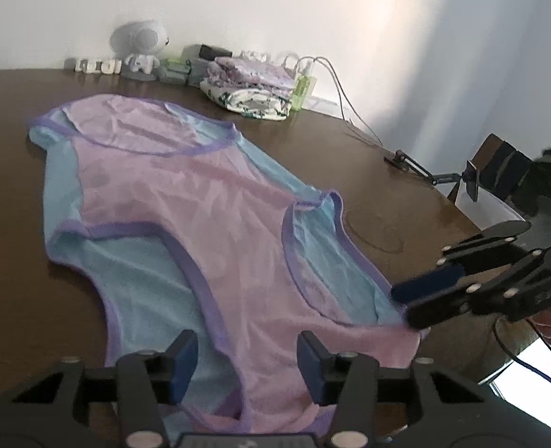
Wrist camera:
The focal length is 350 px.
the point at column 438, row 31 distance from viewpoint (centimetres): 94
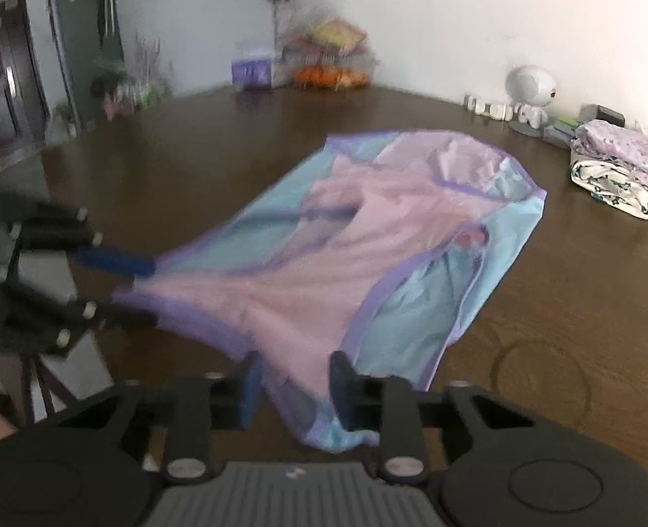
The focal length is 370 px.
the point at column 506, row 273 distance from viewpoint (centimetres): 30
